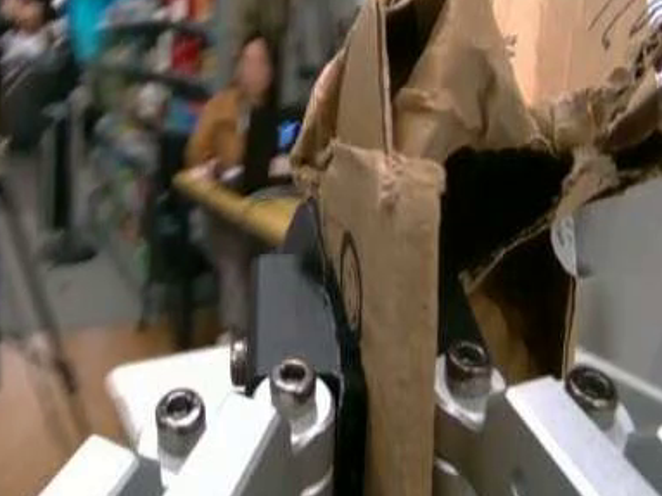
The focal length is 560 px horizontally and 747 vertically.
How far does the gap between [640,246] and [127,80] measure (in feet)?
10.296

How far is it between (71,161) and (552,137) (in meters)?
4.340

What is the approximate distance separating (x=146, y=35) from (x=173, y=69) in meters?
0.541

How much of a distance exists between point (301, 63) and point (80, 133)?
1.785 metres

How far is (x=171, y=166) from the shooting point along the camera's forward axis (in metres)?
2.599

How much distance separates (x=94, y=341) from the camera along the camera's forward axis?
2658 mm

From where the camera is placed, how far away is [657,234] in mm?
2536

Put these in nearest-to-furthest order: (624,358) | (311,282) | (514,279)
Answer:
(311,282)
(514,279)
(624,358)

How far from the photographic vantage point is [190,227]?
242.3 centimetres

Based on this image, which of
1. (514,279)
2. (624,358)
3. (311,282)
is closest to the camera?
(311,282)

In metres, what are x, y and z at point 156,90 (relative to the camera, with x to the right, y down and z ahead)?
(-1.066, -0.725, 3.325)

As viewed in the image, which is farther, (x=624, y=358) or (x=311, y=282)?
(x=624, y=358)

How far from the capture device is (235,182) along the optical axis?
7.129 feet

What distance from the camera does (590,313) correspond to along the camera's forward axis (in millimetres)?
2693

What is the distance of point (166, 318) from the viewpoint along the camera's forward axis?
2818mm

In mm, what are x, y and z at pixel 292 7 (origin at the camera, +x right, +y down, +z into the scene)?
(-255, -1205, 3698)

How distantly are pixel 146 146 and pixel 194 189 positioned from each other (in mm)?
1331

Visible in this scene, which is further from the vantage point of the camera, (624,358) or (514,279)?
(624,358)

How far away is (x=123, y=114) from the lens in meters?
3.822

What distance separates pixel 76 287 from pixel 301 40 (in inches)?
73.35

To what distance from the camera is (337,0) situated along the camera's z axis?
3.451 meters

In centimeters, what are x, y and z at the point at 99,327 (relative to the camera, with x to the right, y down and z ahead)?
(-119.5, 30.6, 280.2)
